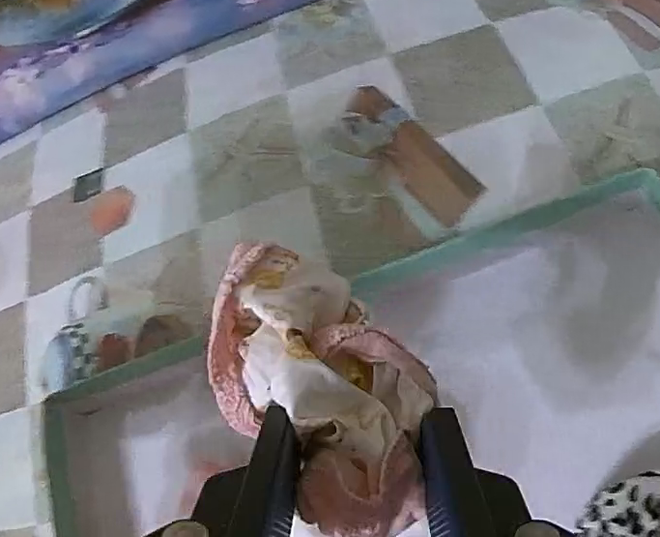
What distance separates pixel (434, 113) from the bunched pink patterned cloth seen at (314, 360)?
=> 21 cm
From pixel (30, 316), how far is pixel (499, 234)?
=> 27 cm
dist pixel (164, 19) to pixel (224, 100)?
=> 8 cm
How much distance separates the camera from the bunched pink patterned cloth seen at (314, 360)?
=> 12 cm
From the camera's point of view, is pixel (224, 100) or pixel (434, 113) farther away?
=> Pixel (224, 100)
